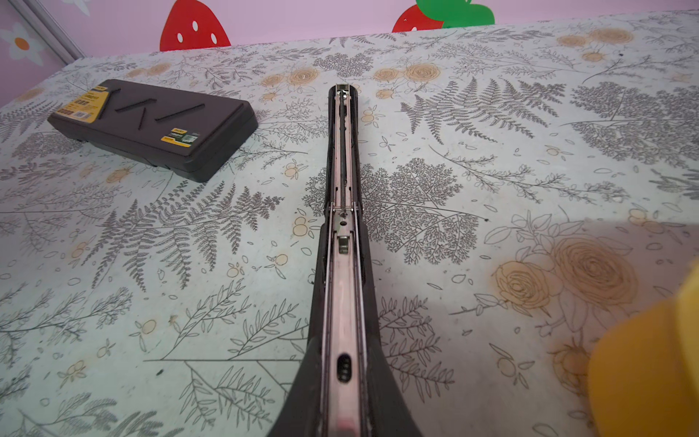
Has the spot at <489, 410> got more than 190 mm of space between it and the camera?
No
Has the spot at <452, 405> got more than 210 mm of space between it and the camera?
No
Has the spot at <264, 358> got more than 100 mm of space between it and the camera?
Yes
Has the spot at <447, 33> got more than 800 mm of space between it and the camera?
No
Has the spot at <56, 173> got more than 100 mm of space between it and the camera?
Yes
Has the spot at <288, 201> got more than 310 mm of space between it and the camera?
No
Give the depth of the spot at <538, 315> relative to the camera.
129 mm
